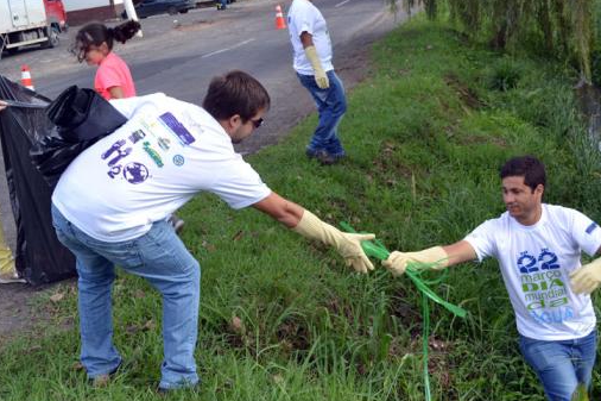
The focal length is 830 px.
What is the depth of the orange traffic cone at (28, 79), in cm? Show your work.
Edge pixels: (24, 64), (30, 89)
True size ≈ 37.4 cm
Size in pixels = √((30 − 24)² + (89 − 64)²) = 26 px
Distance = focal length × true size ÷ size in pixels = 830 × 37.4 ÷ 26 = 1193.9 cm
